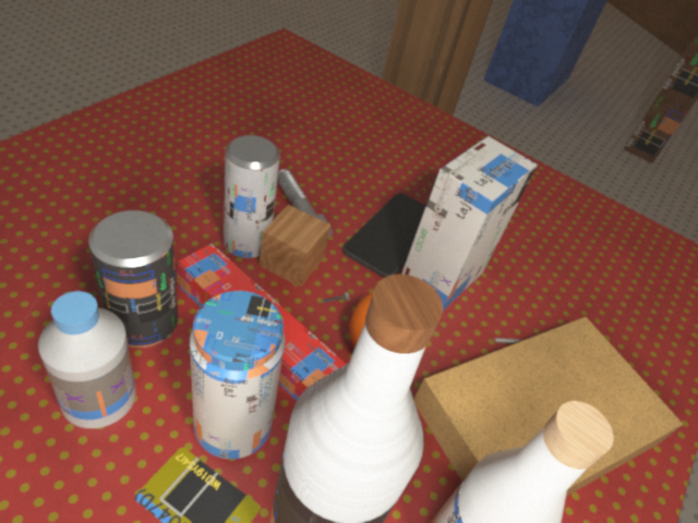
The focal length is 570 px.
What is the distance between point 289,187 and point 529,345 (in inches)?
13.27

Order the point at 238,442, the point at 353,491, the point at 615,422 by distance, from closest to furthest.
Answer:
the point at 353,491
the point at 238,442
the point at 615,422

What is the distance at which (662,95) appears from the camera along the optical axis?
2.171 meters

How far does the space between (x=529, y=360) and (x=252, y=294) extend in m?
0.295

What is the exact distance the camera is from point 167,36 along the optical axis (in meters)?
2.351

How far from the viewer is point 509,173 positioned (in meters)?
0.557

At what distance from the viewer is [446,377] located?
529 millimetres

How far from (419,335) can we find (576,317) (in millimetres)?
502

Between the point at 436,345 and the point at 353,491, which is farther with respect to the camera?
the point at 436,345

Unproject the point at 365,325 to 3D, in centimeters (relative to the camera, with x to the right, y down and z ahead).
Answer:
(0.7, 2.7, 24.6)

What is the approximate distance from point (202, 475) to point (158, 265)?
6.98 inches

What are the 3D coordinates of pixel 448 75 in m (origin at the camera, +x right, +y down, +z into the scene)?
(0.321, -0.598, 1.838)

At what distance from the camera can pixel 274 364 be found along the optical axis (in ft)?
1.324

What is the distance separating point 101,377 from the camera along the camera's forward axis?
43.7 centimetres

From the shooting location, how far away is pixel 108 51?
2.194m

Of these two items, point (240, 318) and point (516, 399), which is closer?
point (240, 318)

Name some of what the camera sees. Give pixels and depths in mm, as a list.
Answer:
- can (136, 275): 467 mm
- phone (387, 236): 698 mm
- box (532, 391): 535 mm

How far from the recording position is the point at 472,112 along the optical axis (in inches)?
92.86
